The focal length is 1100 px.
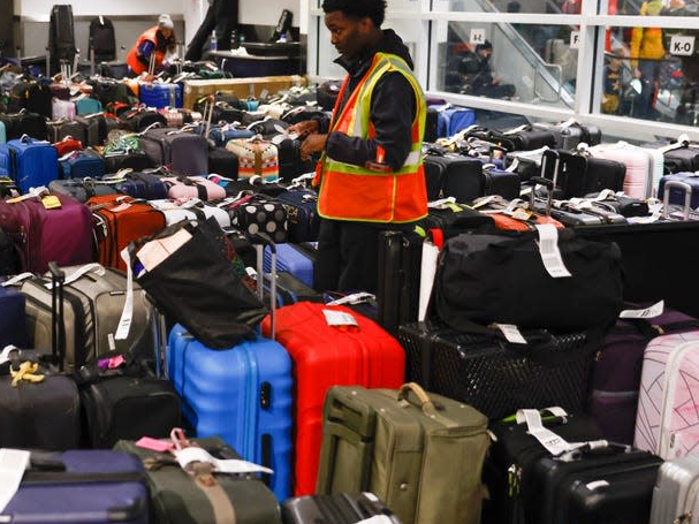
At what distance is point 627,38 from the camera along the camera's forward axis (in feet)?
32.7

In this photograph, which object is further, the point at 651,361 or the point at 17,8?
the point at 17,8

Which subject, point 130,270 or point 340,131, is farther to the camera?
point 340,131

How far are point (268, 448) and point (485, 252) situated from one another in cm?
84

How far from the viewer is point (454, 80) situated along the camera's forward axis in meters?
12.5

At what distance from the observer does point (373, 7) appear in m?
3.99

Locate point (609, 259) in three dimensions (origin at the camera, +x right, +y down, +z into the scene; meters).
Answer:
(0.77, -0.01, 3.27)

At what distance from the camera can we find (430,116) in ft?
31.0

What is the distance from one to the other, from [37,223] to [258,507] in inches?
115

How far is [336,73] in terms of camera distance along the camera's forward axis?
13.9 metres

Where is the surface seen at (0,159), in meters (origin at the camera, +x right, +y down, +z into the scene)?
(-2.11, -0.62, 6.65)

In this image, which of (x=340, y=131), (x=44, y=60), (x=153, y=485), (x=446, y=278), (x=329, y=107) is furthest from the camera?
(x=44, y=60)

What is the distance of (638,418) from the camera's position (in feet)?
10.9

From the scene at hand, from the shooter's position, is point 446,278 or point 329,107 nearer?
point 446,278

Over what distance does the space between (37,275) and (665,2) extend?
7.05 metres

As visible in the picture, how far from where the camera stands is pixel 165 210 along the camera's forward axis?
5.14 metres

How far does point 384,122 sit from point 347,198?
0.32m

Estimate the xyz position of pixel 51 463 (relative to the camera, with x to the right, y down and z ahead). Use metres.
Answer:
(-0.59, 0.40, 2.15)

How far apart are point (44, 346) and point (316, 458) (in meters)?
1.23

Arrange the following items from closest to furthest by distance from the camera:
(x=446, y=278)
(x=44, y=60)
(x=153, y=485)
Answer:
(x=153, y=485) < (x=446, y=278) < (x=44, y=60)

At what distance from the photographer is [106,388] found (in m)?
3.03

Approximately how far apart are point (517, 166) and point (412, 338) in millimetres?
3869

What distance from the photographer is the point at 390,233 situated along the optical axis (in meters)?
3.37
